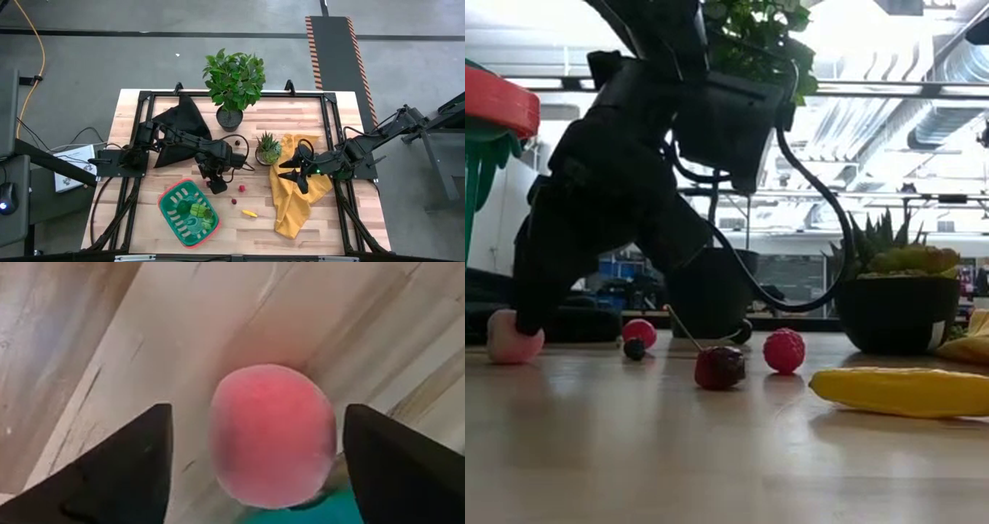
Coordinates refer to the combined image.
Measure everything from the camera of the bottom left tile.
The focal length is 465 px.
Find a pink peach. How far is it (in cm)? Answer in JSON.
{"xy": [273, 434], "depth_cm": 9.9}
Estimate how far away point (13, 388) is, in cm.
10.9
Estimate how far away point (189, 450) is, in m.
0.14
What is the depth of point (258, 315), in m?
0.11
